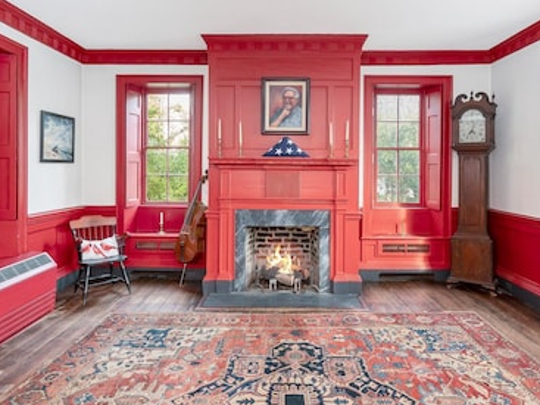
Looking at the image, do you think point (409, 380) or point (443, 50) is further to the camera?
point (443, 50)

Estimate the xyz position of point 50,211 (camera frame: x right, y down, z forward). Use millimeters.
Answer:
(-2723, 101, 4857)

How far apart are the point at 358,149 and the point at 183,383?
134 inches

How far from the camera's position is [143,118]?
5.77m

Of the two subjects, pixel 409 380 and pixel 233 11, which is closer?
pixel 409 380

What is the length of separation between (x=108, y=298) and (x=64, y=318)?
66 cm

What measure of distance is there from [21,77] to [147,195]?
2.22 metres

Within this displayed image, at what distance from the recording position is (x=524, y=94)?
457cm

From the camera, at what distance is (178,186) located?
18.9ft

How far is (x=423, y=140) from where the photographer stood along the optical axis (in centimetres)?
561

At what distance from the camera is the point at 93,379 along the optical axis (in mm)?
2886

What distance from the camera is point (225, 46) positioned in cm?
479

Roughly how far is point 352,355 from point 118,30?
4.40m

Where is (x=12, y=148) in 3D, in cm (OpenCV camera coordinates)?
(-277, -59, 419)

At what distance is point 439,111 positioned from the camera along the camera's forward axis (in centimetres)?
546

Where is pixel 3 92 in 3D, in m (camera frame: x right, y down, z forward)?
(-2.86, -1.20, 4.18)

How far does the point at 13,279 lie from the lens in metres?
3.76

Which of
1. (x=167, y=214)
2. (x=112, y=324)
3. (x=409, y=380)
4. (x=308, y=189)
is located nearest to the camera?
(x=409, y=380)

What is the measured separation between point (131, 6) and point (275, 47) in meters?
1.73

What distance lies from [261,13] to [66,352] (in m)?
3.70

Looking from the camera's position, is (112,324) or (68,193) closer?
(112,324)

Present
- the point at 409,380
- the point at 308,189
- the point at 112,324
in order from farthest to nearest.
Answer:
1. the point at 308,189
2. the point at 112,324
3. the point at 409,380

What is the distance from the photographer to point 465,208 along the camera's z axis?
5132 mm
